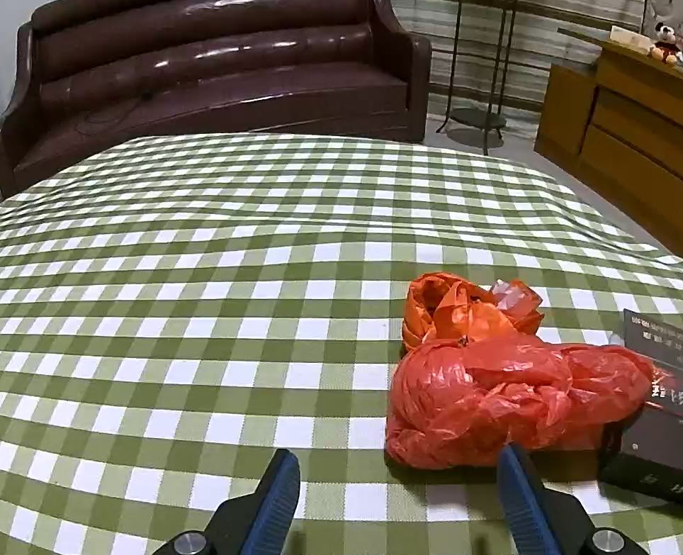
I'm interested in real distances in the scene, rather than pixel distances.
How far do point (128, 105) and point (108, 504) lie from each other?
1.863 meters

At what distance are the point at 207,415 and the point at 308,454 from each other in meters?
0.047

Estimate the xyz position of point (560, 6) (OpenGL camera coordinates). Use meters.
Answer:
(1.004, 1.417, -1.673)

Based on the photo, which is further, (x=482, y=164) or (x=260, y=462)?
(x=482, y=164)

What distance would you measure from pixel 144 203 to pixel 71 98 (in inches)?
71.99

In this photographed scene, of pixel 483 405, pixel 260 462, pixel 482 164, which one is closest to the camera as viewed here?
pixel 483 405

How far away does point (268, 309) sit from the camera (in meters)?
0.219

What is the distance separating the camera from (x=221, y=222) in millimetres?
292

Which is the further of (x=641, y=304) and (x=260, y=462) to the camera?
(x=641, y=304)

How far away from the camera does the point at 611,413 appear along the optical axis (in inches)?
4.92

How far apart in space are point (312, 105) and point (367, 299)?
5.218ft

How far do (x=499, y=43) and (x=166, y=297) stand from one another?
2.096 metres

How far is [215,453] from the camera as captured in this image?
15.5 cm

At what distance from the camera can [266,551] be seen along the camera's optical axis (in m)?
0.079

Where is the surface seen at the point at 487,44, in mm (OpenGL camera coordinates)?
(655, 1165, -1828)

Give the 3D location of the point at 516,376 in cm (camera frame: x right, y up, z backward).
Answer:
(5.4, -3.0, -12.6)

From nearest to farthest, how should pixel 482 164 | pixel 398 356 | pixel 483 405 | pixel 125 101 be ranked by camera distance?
pixel 483 405, pixel 398 356, pixel 482 164, pixel 125 101

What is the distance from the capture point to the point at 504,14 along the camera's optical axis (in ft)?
5.566

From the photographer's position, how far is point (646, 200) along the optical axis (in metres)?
1.374

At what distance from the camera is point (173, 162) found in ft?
1.425

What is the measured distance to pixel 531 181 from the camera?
1.244 feet

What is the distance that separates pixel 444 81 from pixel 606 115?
826mm

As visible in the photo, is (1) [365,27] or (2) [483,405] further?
(1) [365,27]
